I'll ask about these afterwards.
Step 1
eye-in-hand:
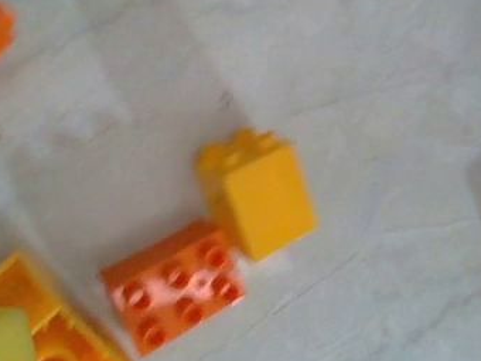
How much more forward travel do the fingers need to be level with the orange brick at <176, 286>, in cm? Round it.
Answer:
9
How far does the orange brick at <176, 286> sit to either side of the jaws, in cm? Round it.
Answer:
left: 3
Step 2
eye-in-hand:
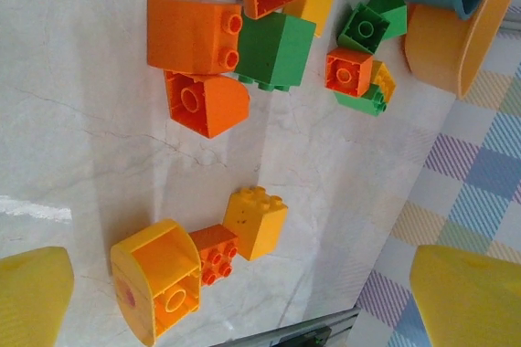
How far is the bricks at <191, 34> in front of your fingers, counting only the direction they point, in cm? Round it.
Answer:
9
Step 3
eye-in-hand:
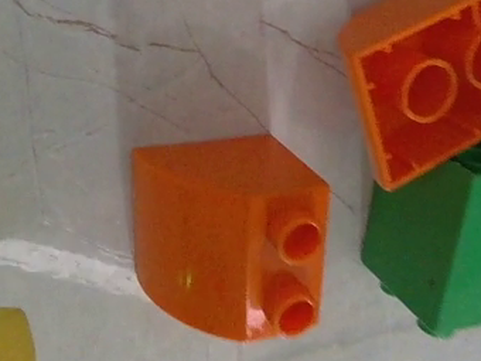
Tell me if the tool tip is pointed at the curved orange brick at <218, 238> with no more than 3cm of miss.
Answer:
Yes.
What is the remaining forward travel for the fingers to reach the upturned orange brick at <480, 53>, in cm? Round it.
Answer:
4
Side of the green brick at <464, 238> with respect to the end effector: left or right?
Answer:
right
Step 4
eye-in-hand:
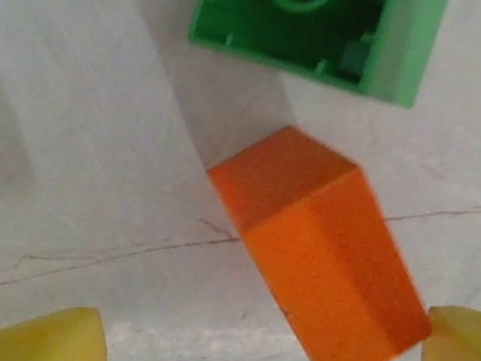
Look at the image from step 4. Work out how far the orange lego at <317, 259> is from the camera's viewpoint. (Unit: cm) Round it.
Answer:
8
